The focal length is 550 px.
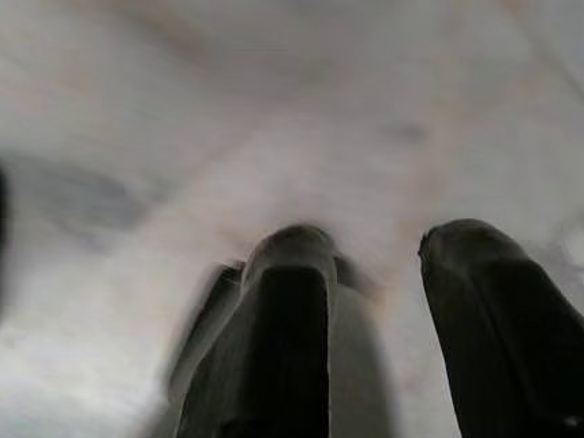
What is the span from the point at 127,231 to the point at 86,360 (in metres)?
0.159

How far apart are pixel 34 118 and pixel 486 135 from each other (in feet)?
1.649

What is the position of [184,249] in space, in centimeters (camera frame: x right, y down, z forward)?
(-11.8, 3.2, 61.1)

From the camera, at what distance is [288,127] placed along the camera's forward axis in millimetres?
605

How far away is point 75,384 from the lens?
0.628m

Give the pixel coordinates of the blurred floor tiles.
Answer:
(273, 33)

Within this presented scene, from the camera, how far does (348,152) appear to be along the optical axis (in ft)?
1.992

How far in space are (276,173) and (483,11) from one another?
301 mm

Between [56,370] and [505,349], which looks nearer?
[505,349]

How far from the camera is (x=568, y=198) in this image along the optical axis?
2.087ft

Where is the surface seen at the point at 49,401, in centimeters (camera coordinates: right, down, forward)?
(-27.4, 20.6, 63.1)

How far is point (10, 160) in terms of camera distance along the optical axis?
59.7cm

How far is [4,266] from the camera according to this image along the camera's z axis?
0.617 m

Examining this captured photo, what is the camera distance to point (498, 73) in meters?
0.618

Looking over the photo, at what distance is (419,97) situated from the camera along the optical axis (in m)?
0.610

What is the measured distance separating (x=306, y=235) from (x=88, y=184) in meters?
0.555

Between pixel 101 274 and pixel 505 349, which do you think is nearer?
pixel 505 349
